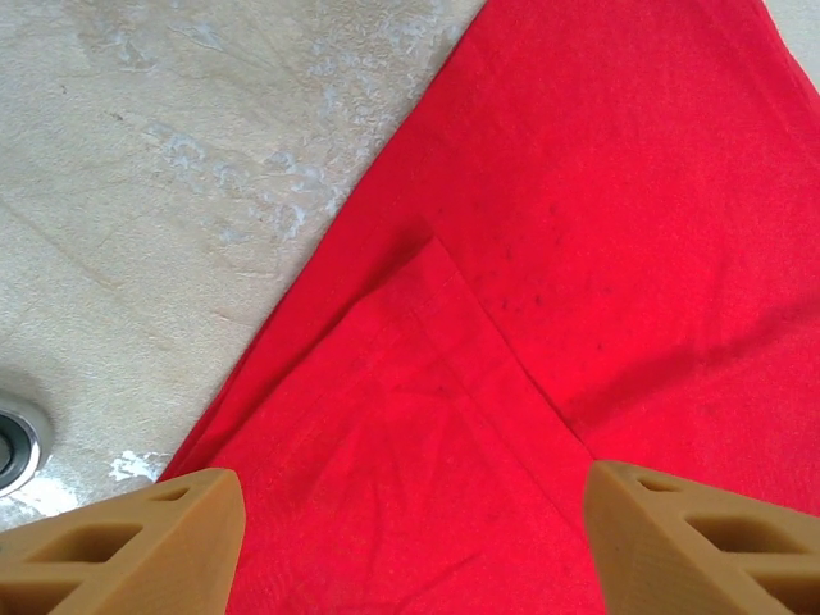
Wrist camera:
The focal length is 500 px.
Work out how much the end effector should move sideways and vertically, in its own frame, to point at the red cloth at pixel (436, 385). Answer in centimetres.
The alignment correction needed for the red cloth at pixel (436, 385) in the gripper's frame is 1.0 cm right and 3.7 cm down.
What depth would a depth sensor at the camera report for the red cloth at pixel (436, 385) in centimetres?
Seen from the camera, the red cloth at pixel (436, 385) lies at a depth of 18.7 cm.
